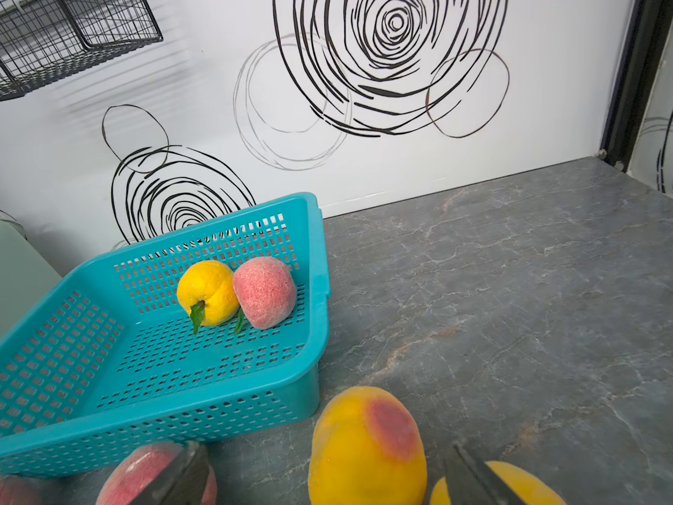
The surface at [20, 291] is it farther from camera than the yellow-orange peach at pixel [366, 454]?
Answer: Yep
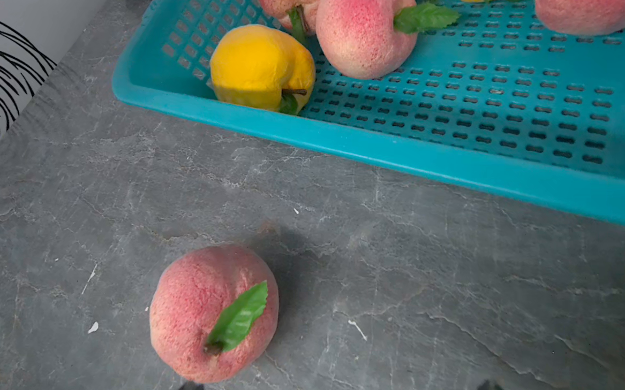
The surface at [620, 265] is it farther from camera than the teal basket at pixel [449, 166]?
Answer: Yep
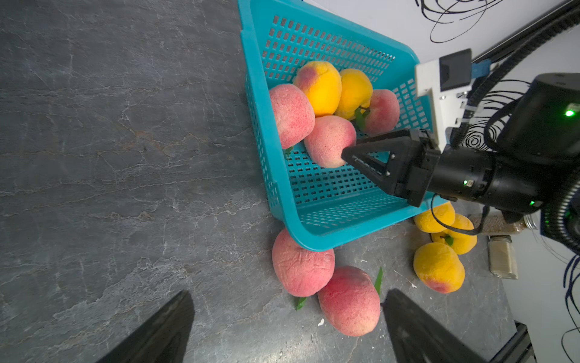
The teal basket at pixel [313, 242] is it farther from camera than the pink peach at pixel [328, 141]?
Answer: Nope
